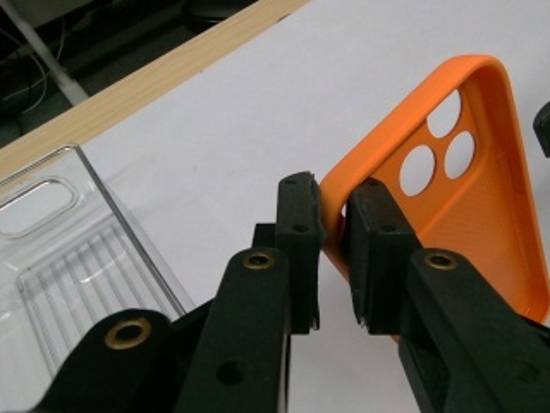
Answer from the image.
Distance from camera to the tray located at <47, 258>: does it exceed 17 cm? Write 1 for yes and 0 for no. 1
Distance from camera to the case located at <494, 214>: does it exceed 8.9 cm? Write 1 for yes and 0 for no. 1
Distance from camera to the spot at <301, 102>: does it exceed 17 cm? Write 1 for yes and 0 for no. 1
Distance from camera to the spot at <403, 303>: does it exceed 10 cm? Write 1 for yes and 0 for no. 0
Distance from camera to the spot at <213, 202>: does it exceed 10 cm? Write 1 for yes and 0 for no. 1
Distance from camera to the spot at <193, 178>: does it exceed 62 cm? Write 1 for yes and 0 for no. 0
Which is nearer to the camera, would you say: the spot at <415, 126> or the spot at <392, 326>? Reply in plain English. The spot at <392, 326> is nearer.
